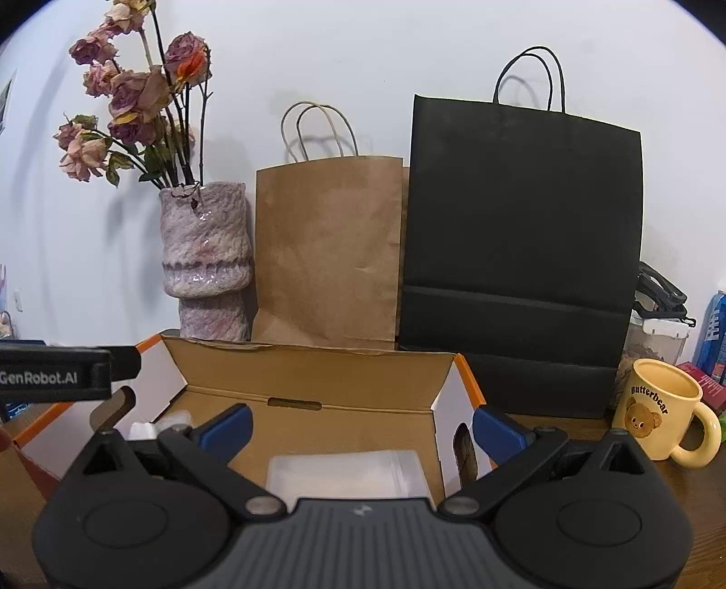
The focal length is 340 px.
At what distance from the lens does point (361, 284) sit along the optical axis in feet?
1.26

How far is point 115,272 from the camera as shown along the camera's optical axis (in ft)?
1.96

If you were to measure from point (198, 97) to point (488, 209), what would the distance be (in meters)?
0.49

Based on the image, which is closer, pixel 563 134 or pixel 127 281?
pixel 563 134

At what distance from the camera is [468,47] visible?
315mm

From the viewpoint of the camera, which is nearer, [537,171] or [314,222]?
[537,171]

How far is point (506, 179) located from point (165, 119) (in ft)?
1.33

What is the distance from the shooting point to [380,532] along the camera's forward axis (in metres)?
0.05

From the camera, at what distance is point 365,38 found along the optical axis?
0.34m

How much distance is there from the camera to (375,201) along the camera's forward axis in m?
0.36

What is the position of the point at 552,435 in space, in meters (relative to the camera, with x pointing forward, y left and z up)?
(0.082, -0.054, -0.031)

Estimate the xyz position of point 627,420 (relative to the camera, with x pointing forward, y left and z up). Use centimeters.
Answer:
(25.9, -27.1, -9.6)

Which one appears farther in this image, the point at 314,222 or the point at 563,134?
the point at 314,222

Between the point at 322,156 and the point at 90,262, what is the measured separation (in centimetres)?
65.1

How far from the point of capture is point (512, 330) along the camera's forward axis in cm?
31.8

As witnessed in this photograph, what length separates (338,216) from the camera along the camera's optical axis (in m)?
0.38

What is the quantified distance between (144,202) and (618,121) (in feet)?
2.64
